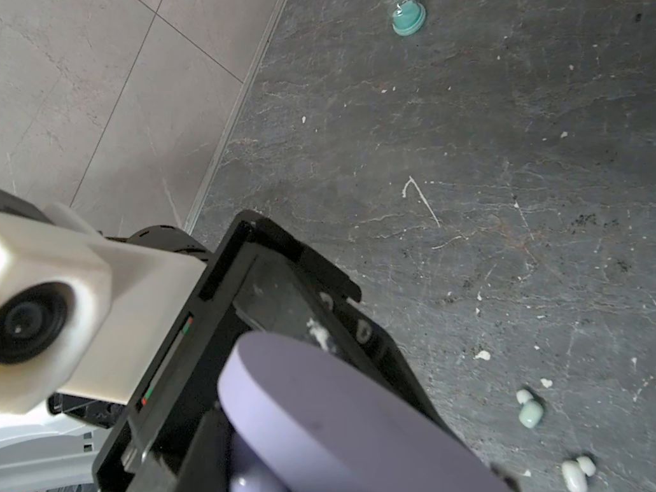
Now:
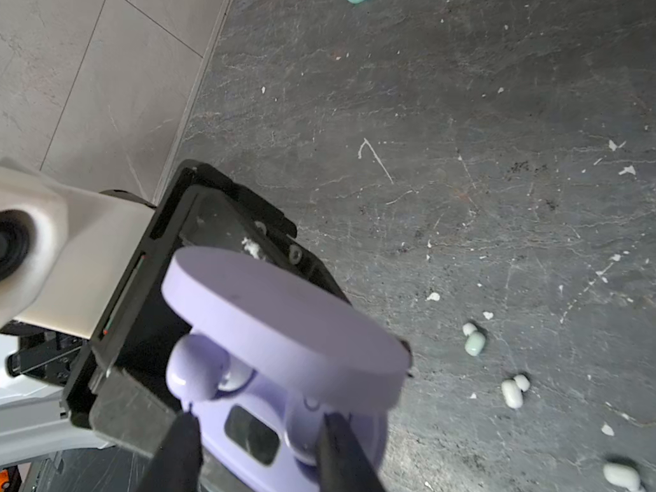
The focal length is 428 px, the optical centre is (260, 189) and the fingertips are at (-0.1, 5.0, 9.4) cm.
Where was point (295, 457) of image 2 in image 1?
out of view
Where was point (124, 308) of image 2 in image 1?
[167, 377]
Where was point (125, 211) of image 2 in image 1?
[173, 267]
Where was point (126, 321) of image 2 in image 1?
[168, 394]
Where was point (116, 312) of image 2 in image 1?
[158, 380]
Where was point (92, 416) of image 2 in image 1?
out of view
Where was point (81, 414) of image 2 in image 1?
out of view
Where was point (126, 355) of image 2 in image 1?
[166, 437]
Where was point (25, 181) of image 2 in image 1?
[66, 243]
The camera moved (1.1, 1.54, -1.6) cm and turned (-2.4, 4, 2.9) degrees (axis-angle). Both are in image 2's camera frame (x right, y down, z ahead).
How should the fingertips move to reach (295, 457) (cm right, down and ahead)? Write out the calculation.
Same point in image 1: out of view, so can't triangulate
Estimated depth: about 9.2 cm
Right of the camera: about 0.8 cm
Down from the camera: about 5.4 cm
Offset = (right, down, depth) - fingertips = (0.8, 5.4, 9.2) - (-0.1, 5.0, 9.4) = (0.9, 0.4, -0.2) cm
Between the fingers? yes
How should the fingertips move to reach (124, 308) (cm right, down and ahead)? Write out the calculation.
Same point in image 1: (167, 377)
Lens distortion: small
With the camera's turn undone = (167, 377) rotated by (2.4, -4, -2.9) degrees = (146, 364)
Disparity in y = 364 - 308 = 56 px
Pixels from centre = 364 - 189 = 175 px
Depth = (focal length * move down - pixels from centre * move ahead) / disparity = (428 * 1.54 - 175 * (-1.6)) / 56 = (659.12 - (-280)) / 56 = 939.12 / 56 = 16.8 cm
Right of the camera: about -5.3 cm
Down from the camera: about 4.4 cm
Offset = (right, down, depth) - fingertips = (-5.3, 4.4, 16.8) - (-0.1, 5.0, 9.4) = (-5.2, -0.6, 7.4) cm
Between the fingers? no
